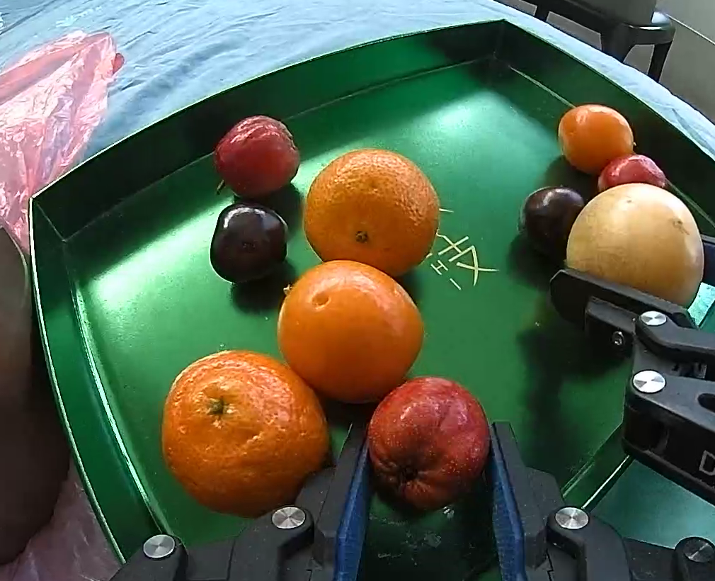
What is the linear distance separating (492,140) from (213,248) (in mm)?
148

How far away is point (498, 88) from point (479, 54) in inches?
1.55

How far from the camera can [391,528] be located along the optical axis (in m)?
0.11

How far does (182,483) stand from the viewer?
96 millimetres

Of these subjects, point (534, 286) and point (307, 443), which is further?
point (534, 286)

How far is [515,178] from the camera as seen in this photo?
192 millimetres

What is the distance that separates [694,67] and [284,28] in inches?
57.11

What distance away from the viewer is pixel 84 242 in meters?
0.18

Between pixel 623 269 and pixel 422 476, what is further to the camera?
pixel 623 269

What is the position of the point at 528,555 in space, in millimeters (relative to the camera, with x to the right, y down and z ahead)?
(30, 48, 64)

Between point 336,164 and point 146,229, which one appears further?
point 146,229

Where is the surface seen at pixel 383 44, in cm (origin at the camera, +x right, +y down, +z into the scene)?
(1.0, -13.8, 21.7)

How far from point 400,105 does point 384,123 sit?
0.80 inches

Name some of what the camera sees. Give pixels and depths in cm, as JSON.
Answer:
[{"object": "red apple", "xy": [427, 443], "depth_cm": 9.5}]

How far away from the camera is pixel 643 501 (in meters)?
0.11

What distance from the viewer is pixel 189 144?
195mm

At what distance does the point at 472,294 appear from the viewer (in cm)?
15.6

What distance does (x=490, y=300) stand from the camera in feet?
0.51
